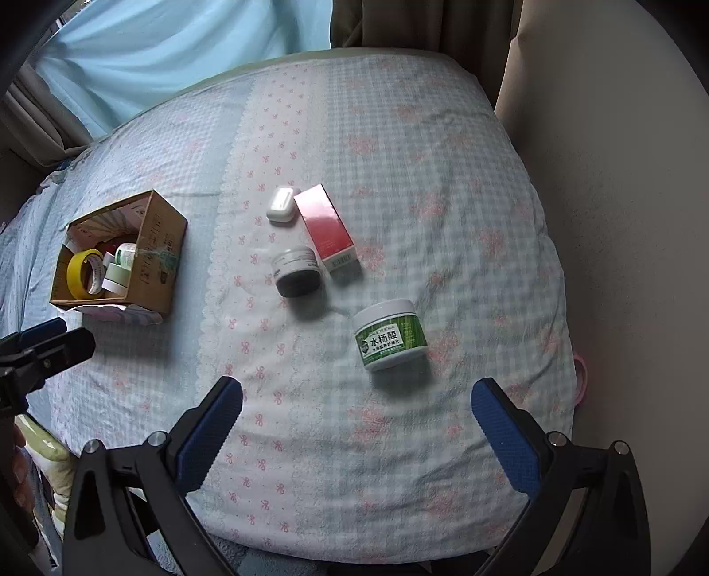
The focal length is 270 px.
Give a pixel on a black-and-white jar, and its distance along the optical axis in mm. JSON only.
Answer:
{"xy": [296, 271], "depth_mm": 293}

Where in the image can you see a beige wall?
[620,177]

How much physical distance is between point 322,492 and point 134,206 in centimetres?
49.2

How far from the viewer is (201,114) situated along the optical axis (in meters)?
0.45

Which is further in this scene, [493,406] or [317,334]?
[317,334]

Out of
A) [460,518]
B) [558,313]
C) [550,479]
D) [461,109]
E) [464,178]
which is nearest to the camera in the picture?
[550,479]

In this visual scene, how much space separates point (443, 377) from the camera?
0.956 ft

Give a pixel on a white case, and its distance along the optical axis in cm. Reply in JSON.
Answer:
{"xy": [281, 204], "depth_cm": 35.1}

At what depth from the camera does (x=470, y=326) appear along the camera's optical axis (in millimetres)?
304

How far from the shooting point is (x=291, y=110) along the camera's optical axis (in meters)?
0.42

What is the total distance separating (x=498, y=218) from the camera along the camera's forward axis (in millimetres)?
334

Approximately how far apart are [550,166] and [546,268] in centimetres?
33.8

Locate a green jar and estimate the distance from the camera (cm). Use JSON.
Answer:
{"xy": [391, 340], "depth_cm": 24.7}

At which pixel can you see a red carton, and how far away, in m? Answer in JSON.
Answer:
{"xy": [325, 228], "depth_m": 0.312}

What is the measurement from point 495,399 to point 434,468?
23.3 centimetres

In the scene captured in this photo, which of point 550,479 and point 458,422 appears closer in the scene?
point 550,479

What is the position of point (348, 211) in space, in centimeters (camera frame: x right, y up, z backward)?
(-0.9, 12.4, -35.4)

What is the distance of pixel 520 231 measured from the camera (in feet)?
1.08

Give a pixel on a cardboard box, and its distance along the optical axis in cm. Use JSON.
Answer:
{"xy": [160, 248], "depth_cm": 31.7}

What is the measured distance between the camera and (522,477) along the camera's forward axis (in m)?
0.06

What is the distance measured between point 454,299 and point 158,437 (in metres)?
0.31

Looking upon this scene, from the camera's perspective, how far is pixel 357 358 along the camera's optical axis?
1.010ft

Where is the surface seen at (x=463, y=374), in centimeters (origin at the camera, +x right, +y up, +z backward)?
(12.5, -8.2, -29.0)
